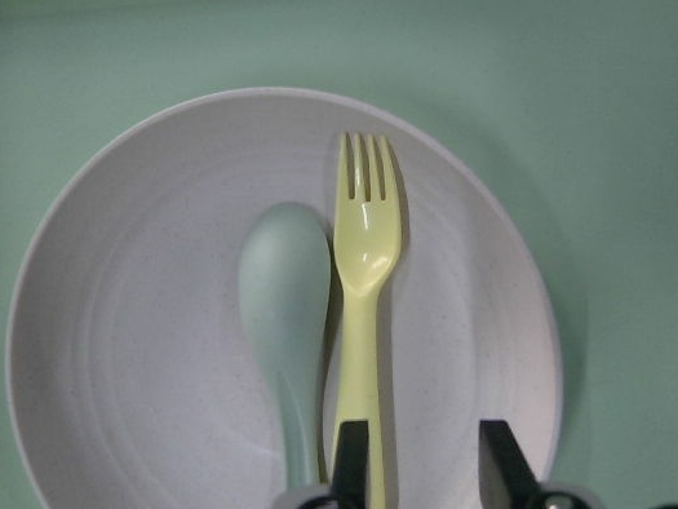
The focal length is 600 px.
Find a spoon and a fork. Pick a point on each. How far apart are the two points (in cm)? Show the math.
Spoon: at (286, 253), depth ≈ 21.4 cm
Fork: at (368, 220), depth ≈ 21.5 cm
Gap across the image ≈ 3.2 cm
Depth gap = 21.5 − 21.4 = 0.1 cm
Straight-line distance = √(gap across the image² + depth gap²) = √(3.2² + 0.1²) = 3.2 cm
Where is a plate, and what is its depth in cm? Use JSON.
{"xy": [145, 420], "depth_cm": 23.9}
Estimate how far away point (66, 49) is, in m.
0.24
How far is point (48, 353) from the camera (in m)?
0.23
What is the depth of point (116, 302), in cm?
23.2
